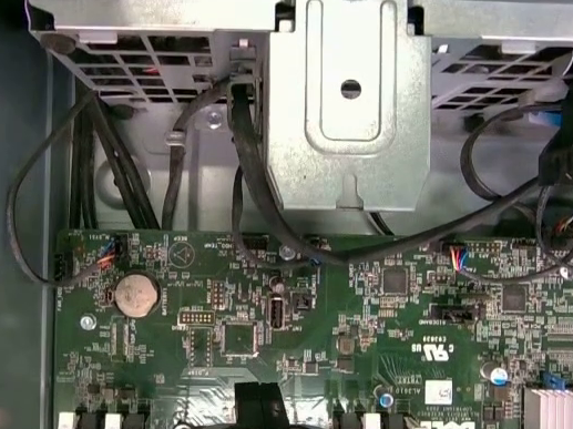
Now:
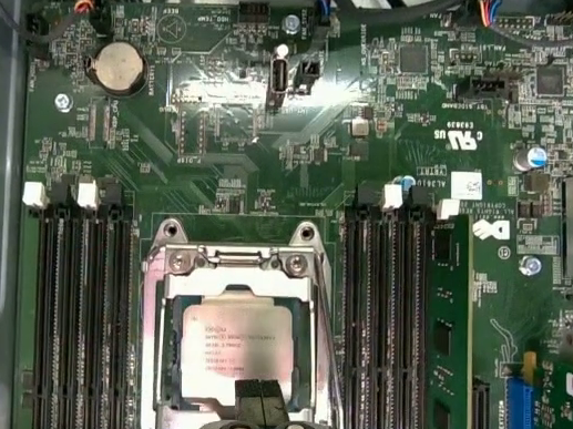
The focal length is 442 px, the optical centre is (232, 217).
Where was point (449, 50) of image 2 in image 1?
[426, 272]
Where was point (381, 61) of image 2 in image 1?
[367, 283]
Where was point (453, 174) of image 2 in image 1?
[427, 382]
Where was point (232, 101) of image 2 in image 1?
[235, 320]
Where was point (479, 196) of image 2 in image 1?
[449, 401]
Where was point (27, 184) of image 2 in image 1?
[60, 413]
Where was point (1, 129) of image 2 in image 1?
[36, 358]
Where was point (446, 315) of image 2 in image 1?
out of view
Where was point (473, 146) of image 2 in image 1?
[445, 358]
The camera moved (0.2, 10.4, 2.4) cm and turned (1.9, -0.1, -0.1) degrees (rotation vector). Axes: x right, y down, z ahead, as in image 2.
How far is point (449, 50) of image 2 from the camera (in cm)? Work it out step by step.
Same point in image 1: (426, 272)
Lens distortion: small
With the camera's turn undone = (426, 272) rotated by (-1.9, 0.1, 0.1) degrees = (428, 287)
Shift in y = 287 − 50 = 237 px
Pixels from centre = 287 − 217 = 70 px
Depth = (focal length × move down − pixels from centre × move ahead) ÷ shift = (442 × 10.4 − 70 × 2.4) ÷ 237 = (4596.8 − 168) ÷ 237 = 4428.8 ÷ 237 = 18.7 cm
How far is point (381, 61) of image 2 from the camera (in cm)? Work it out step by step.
Same point in image 1: (367, 283)
Lens distortion: small
With the camera's turn undone = (367, 283) rotated by (-1.9, 0.1, 0.1) degrees = (368, 298)
Shift in y = 298 − 61 = 237 px
Pixels from centre = 298 − 217 = 81 px
Depth = (focal length × move down − pixels from centre × move ahead) ÷ shift = (442 × 10.4 − 81 × 2.4) ÷ 237 = (4596.8 − 194.4) ÷ 237 = 4402.4 ÷ 237 = 18.6 cm
